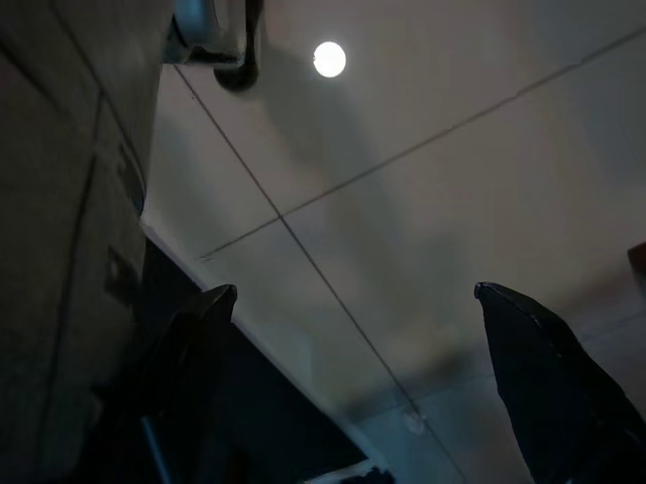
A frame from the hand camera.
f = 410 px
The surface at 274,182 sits 62 centimetres from the camera.
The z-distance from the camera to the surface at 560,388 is 7 centimetres.
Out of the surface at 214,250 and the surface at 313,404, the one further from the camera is the surface at 313,404.
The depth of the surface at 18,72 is 7 centimetres.
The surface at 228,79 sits 54 centimetres from the camera.
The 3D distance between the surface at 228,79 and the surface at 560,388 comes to 55 centimetres.
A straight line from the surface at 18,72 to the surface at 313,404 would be 87 centimetres long.
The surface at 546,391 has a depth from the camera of 8 centimetres.
